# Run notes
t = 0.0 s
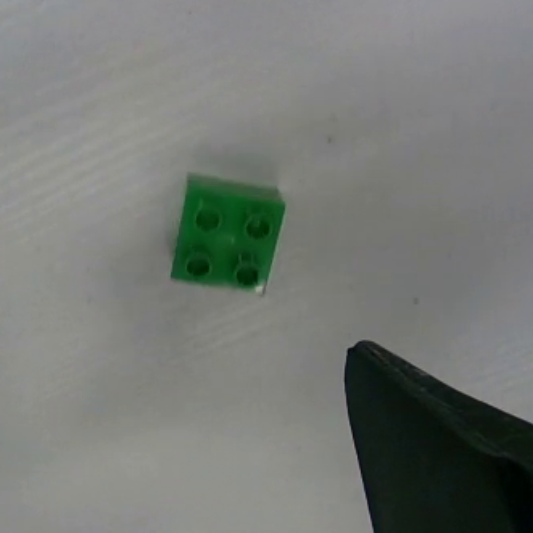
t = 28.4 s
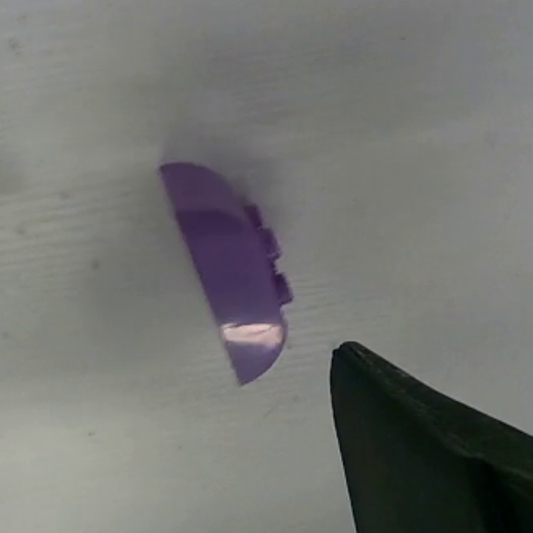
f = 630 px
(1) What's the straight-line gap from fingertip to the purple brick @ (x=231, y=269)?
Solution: 4.2 cm
